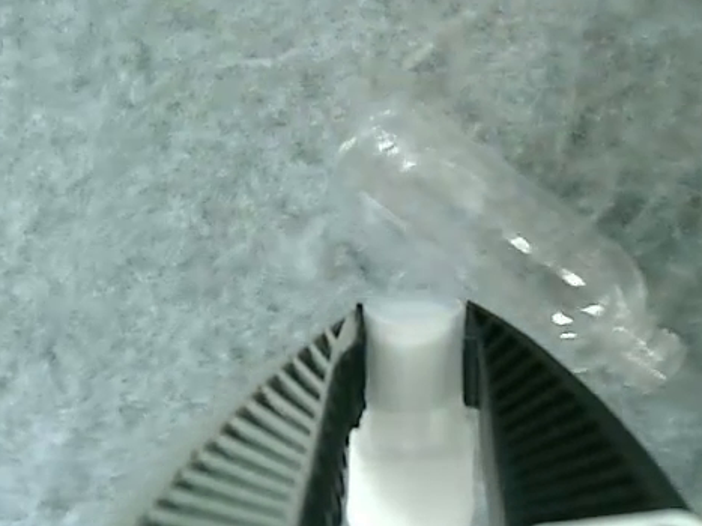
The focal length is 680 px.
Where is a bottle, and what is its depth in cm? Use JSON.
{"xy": [516, 248], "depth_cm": 21.3}
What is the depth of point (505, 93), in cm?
21.5
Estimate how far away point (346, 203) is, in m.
0.220
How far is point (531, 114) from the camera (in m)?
0.214
